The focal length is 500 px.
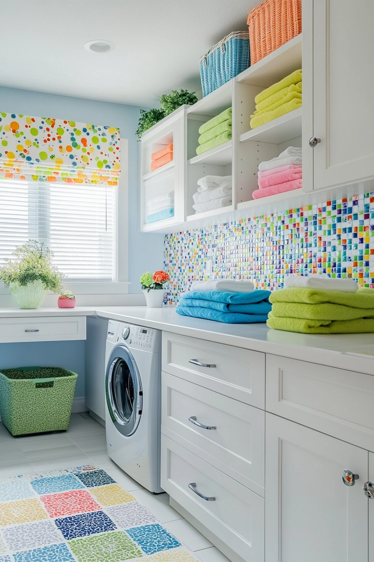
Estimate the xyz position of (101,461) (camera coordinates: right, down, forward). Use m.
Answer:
(-0.48, 1.01, 2.81)

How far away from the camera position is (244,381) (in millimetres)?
1635

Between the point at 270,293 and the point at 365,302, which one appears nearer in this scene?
the point at 365,302

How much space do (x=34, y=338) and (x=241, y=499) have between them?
6.15 ft

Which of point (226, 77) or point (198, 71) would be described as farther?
point (198, 71)

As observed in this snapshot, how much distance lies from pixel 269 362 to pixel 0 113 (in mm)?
2846

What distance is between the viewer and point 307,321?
5.43ft

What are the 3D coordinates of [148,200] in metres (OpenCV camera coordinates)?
(-0.29, -0.61, 3.80)

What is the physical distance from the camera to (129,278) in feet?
13.1

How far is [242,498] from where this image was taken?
163cm

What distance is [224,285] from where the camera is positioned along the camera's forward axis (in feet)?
7.58

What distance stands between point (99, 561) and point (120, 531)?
219mm

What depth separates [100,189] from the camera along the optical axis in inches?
153

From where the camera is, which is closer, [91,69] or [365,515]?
[365,515]

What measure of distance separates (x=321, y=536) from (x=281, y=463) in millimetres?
220

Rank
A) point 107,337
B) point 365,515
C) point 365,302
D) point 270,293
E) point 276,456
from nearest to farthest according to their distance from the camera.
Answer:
point 365,515
point 276,456
point 365,302
point 270,293
point 107,337

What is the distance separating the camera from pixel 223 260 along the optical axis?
322 centimetres

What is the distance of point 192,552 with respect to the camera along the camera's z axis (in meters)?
1.86

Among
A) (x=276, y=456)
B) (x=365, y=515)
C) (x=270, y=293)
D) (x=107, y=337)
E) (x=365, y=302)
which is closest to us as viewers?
(x=365, y=515)

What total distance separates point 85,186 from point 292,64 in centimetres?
201

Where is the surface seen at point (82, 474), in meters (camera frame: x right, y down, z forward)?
(-0.55, 1.01, 2.62)

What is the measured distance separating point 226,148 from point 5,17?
1306mm

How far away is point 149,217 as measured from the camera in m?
3.75
